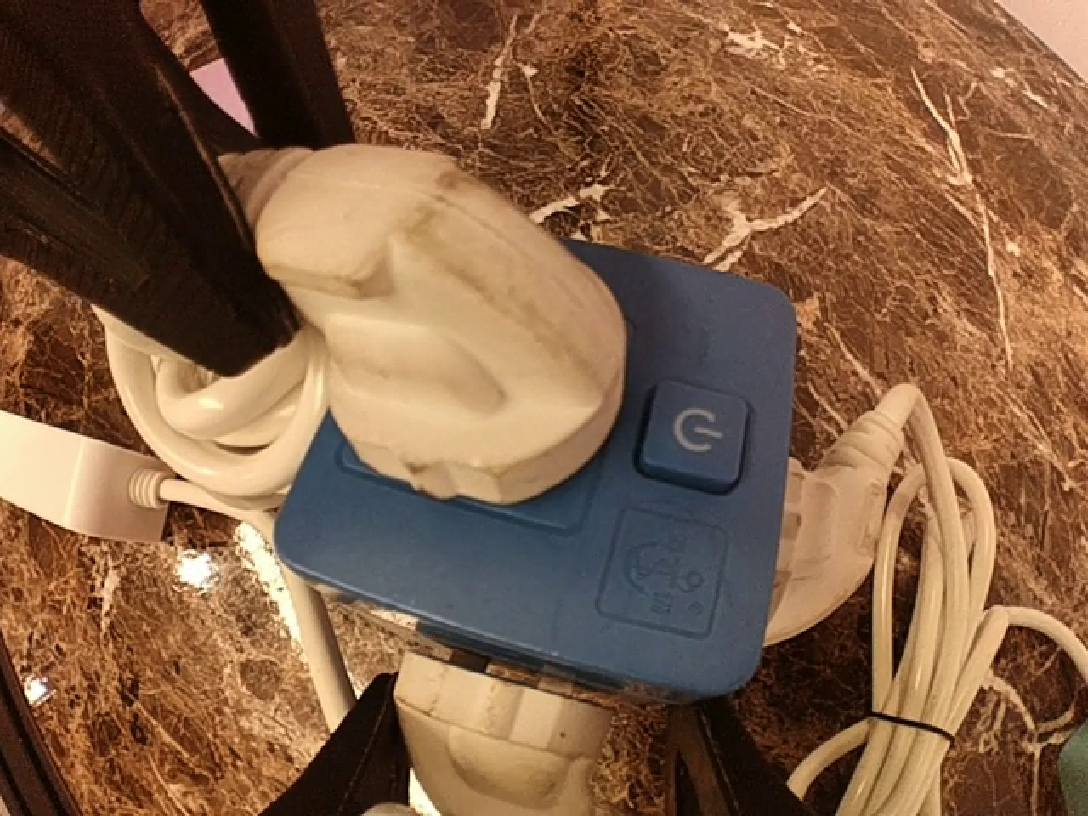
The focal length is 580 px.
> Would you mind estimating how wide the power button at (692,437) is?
1.2 cm
